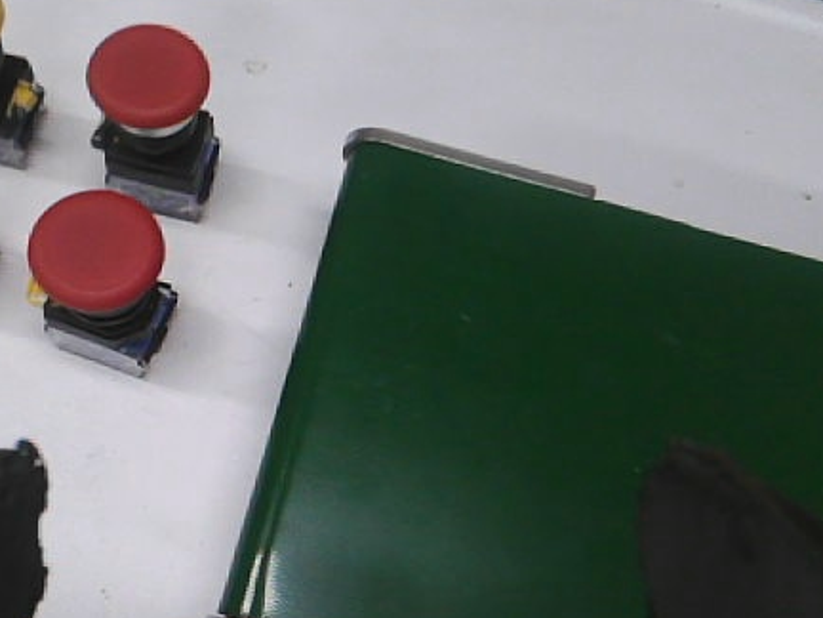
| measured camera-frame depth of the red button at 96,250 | 10.6 inches. |
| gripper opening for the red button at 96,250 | 1.5 inches. |
